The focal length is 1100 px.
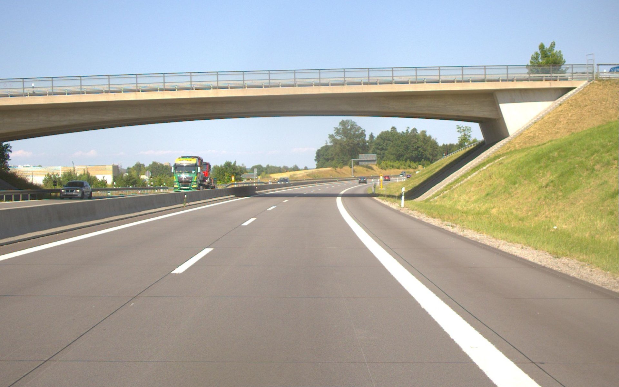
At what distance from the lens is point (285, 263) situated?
19.2 meters

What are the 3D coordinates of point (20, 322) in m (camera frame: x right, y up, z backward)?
(-2.96, -1.36, -11.37)

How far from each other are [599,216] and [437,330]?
25.1 meters

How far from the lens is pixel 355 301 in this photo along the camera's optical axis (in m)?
13.6

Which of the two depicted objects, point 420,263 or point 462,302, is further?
point 420,263

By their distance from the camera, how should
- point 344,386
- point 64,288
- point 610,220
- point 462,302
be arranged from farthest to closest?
point 610,220 → point 64,288 → point 462,302 → point 344,386

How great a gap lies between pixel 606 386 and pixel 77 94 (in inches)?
2810

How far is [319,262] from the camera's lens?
19697mm

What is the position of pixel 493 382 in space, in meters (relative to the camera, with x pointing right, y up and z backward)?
(1.43, -1.47, -8.48)

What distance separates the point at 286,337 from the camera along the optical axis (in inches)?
415

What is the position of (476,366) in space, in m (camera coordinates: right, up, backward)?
(1.38, -1.43, -9.03)

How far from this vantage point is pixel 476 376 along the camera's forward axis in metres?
8.63

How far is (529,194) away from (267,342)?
4237 cm

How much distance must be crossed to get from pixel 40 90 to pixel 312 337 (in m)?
71.5

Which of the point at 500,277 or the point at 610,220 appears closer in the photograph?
the point at 500,277

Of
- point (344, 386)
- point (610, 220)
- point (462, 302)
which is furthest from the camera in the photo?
point (610, 220)

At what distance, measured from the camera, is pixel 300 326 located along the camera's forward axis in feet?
37.0

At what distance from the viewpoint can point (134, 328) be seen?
1103 centimetres

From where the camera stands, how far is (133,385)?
26.8 ft

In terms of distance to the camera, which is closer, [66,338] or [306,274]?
[66,338]

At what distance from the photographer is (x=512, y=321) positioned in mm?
11775

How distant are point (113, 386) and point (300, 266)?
1092cm

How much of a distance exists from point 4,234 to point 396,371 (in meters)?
17.1
